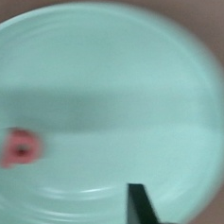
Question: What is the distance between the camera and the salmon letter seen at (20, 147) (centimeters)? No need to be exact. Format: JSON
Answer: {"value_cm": 26}

